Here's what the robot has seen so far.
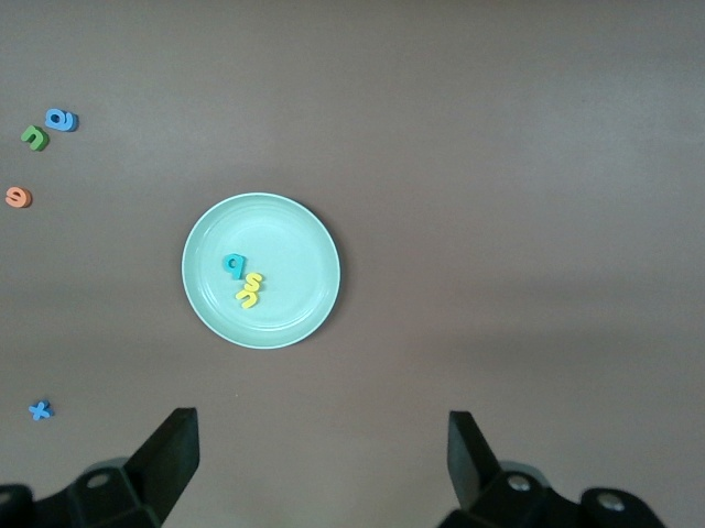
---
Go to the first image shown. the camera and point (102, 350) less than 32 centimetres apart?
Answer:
No
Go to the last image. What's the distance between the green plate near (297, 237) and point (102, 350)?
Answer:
31.8 centimetres
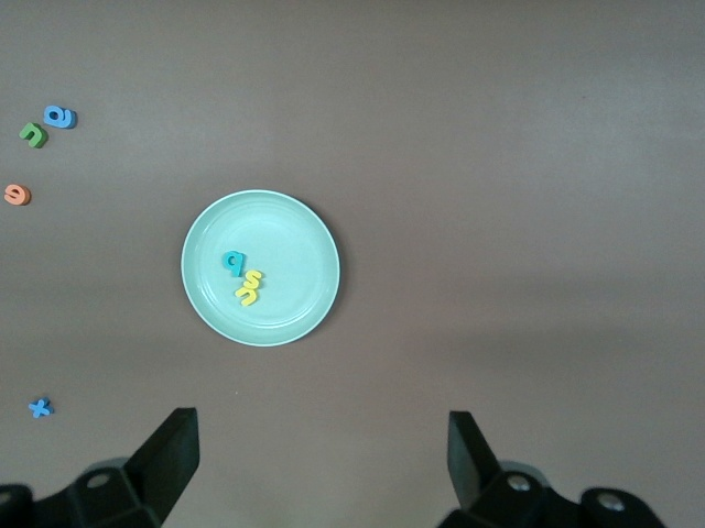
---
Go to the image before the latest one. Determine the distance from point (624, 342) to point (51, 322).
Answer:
77.4 centimetres
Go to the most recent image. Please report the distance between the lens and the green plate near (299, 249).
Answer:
54.4 centimetres
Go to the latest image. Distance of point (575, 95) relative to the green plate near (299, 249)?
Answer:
38.5 centimetres
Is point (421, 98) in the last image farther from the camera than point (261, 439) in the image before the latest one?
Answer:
No
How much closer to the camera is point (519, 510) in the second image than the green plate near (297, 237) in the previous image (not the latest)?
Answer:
44.6 centimetres
